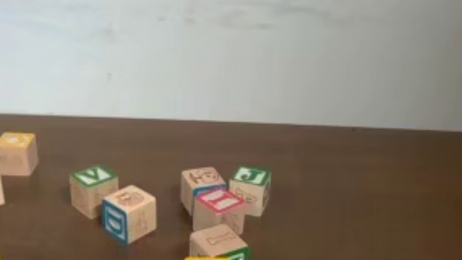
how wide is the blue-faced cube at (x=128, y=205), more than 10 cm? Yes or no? No.
